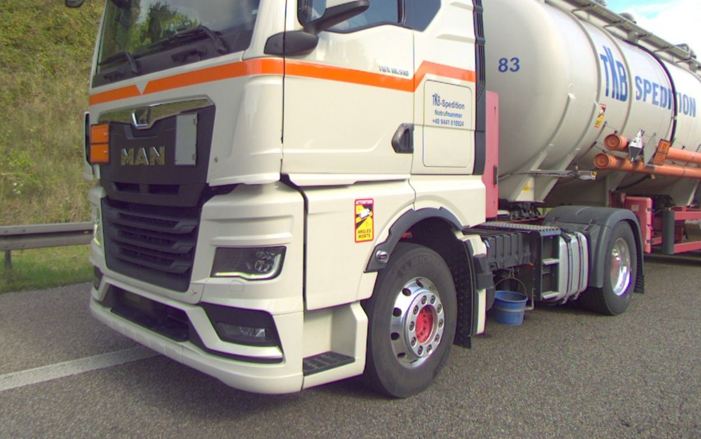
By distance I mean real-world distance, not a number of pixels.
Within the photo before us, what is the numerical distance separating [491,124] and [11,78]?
13706 mm

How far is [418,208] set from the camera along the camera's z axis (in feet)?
12.8

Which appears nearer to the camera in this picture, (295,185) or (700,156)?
(295,185)

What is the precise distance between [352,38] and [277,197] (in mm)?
1024

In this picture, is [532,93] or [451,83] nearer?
[451,83]

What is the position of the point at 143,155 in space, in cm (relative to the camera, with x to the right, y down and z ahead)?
(-141, -41, 379)

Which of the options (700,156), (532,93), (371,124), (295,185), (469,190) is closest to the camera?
(295,185)

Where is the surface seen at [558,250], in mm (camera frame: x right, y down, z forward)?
(1868, 255, 5686)

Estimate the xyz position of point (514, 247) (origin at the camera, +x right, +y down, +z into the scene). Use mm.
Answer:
(1389, 220, 5306)

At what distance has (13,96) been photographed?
44.3 ft

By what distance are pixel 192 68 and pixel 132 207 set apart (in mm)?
1382

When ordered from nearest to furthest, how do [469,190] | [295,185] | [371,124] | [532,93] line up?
[295,185], [371,124], [469,190], [532,93]

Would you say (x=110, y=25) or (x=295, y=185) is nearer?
(x=295, y=185)

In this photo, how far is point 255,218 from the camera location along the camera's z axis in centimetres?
316

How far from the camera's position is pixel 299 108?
3.13 metres

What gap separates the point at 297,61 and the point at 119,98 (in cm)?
166

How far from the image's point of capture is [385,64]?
361 cm

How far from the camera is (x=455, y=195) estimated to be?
423cm

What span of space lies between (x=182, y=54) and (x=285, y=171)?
1030mm

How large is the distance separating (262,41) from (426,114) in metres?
1.35

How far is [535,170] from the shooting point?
6.39 meters

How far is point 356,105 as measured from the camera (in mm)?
3437

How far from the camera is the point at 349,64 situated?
11.0 ft
